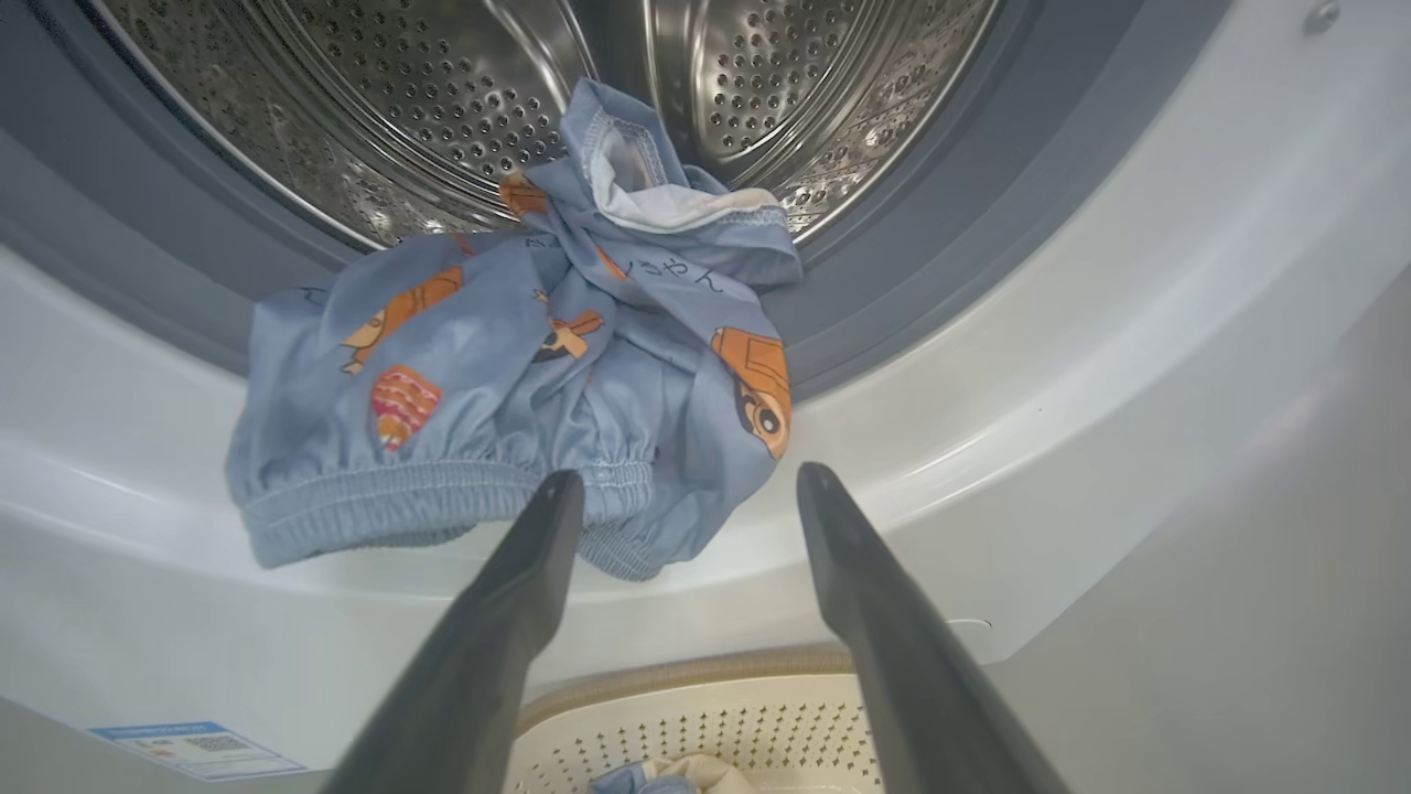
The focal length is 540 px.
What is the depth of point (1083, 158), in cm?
15.6
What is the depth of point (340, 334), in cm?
15.0
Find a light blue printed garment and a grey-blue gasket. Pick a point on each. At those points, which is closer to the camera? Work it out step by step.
Light blue printed garment: at (497, 375), depth ≈ 14.6 cm
Grey-blue gasket: at (937, 199), depth ≈ 17.7 cm
Depths: 14.6 < 17.7
Closer to the camera: light blue printed garment
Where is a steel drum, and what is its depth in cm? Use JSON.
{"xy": [441, 89], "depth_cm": 38.8}
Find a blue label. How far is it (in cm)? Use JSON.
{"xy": [198, 749], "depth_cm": 29.9}
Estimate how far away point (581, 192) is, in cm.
19.4
